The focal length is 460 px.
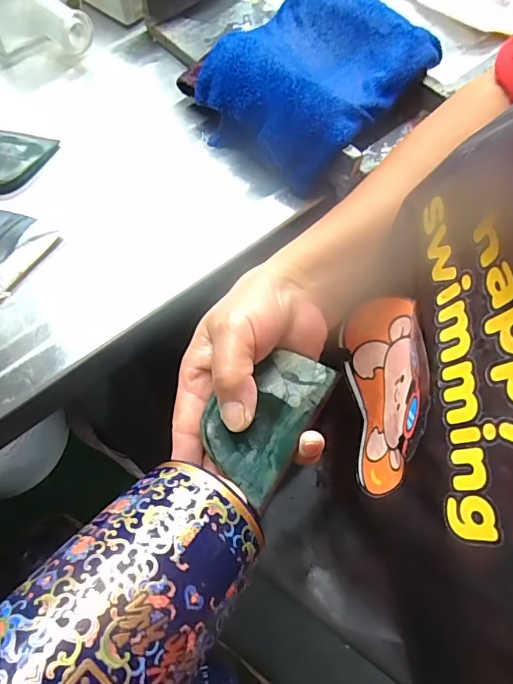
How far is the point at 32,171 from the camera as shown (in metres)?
0.34

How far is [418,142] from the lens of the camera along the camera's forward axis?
0.31 metres

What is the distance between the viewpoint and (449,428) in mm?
204

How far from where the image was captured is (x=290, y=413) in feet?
0.88

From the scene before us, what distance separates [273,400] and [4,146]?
285mm

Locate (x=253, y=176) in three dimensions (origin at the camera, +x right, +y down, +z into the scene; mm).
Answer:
(-4, -123, 356)

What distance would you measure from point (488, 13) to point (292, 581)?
0.52 metres

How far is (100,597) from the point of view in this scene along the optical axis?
0.549ft

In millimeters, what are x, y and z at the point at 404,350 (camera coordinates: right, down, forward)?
(88, 6, 284)

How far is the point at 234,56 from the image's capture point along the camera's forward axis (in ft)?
1.10

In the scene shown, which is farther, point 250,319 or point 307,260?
point 307,260

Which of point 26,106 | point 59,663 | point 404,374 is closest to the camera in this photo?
point 59,663

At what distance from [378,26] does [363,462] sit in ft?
1.02

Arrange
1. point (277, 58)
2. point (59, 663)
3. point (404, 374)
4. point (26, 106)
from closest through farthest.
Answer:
point (59, 663) → point (404, 374) → point (277, 58) → point (26, 106)

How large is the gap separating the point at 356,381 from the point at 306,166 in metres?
0.15

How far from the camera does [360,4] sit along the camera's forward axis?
0.36 metres

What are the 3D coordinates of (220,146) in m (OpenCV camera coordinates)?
(-0.030, -0.151, 0.366)

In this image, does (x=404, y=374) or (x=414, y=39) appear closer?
(x=404, y=374)

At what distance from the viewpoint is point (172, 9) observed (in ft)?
1.37

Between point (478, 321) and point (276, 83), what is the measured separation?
220 mm

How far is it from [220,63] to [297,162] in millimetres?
92

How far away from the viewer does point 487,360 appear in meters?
0.19

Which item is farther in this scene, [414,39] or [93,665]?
[414,39]
